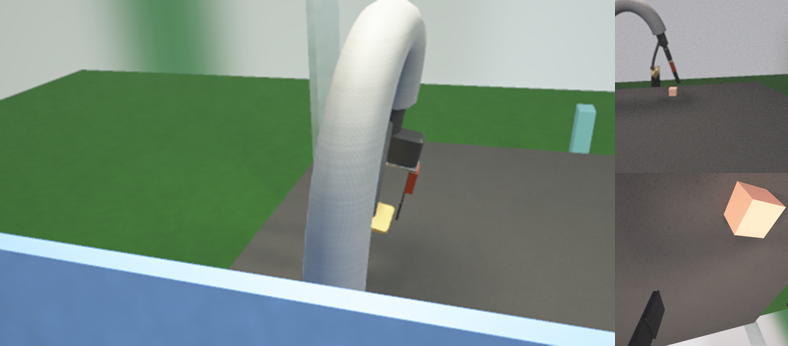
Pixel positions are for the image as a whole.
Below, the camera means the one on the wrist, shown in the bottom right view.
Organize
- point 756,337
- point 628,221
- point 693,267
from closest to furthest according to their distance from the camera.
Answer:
1. point 628,221
2. point 693,267
3. point 756,337

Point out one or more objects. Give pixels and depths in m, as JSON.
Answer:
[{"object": "block", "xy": [752, 210], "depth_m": 0.120}]

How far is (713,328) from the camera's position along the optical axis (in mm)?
545

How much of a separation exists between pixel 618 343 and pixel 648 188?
18.73 inches

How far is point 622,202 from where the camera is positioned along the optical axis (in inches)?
5.26

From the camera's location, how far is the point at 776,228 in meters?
0.194

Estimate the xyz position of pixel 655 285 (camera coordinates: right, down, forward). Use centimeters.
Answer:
(-7.7, 4.5, 24.5)

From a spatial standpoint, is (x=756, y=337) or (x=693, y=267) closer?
(x=693, y=267)

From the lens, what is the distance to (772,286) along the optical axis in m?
0.352

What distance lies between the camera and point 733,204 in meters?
0.140

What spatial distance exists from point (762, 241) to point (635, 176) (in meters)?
0.180

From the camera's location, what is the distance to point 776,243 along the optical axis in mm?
220

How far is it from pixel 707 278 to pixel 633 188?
0.177 meters

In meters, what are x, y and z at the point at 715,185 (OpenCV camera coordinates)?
(0.014, -0.072, 0.135)

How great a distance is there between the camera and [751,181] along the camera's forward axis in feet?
0.452

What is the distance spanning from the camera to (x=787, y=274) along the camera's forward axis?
1.032 ft

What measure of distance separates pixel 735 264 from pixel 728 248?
0.155 feet
